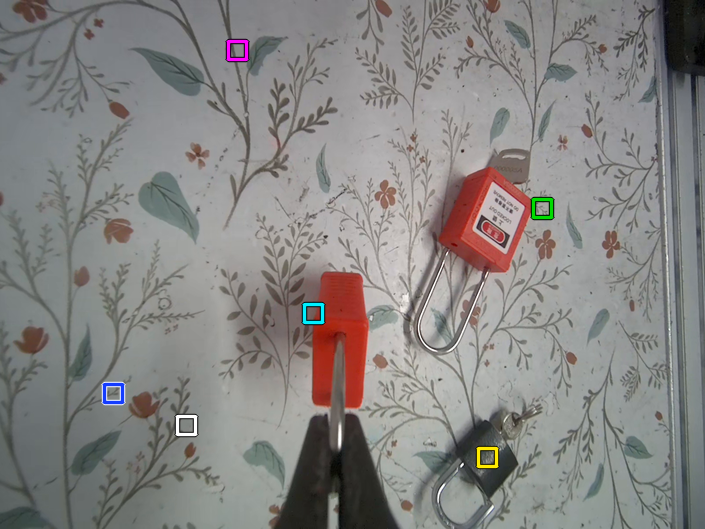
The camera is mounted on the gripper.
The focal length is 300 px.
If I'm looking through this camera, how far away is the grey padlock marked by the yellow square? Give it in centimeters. ~18.5 cm.
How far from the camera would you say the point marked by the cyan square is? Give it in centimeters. ~16.1 cm.
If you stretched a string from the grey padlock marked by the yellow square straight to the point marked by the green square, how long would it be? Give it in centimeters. ~15.7 cm.
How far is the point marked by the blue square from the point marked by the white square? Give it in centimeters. ~3.6 cm.
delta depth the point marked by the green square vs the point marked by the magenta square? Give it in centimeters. ~6.7 cm.
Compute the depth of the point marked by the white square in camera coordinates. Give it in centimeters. ~14.1 cm.
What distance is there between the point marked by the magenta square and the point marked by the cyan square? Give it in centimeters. ~13.4 cm.
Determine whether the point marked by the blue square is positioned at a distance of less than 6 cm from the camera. No.
